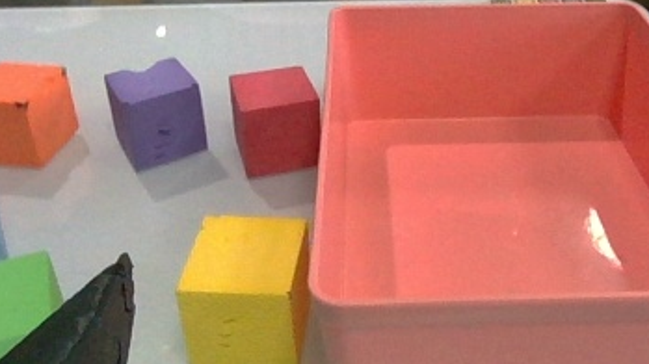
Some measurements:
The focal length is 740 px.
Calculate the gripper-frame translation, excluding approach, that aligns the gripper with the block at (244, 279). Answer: left: 6.4 centimeters, down: 20.1 centimeters
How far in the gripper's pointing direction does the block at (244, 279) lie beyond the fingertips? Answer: 21.2 centimeters
